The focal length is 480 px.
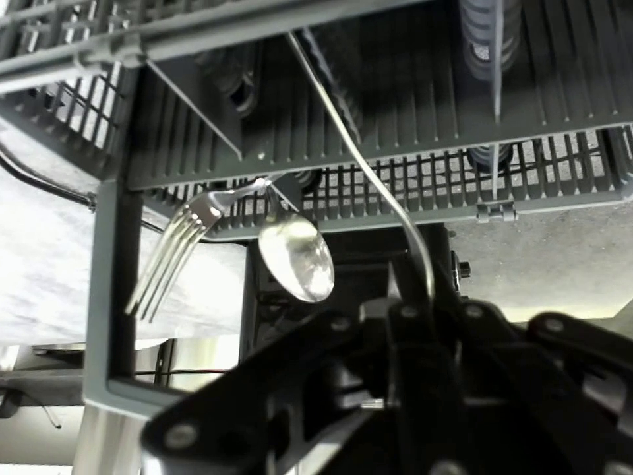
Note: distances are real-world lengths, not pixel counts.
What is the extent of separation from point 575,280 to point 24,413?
3473 millimetres

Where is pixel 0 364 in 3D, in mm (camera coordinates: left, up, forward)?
(1784, -719, 2766)

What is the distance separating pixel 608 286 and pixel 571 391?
77.0 cm

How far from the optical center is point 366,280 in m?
0.551

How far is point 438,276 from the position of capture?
152mm

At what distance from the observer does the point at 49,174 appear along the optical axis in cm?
48.5

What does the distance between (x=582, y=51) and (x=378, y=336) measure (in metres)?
0.150

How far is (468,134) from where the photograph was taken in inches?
7.68

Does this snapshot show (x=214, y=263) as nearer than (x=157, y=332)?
Yes

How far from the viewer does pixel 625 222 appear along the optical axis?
0.543 metres

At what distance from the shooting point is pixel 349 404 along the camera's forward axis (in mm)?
123

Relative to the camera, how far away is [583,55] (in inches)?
7.52

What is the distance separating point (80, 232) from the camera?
1.999ft

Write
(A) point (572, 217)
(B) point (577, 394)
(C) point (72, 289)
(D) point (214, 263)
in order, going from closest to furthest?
(B) point (577, 394), (A) point (572, 217), (D) point (214, 263), (C) point (72, 289)

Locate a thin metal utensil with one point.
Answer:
(374, 177)

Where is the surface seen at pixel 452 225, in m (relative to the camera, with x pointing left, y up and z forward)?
(-0.163, 0.014, 0.575)

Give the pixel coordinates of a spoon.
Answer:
(298,254)

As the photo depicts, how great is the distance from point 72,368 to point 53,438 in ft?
1.847

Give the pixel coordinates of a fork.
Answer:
(182, 244)

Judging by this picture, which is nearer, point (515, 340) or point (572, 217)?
point (515, 340)
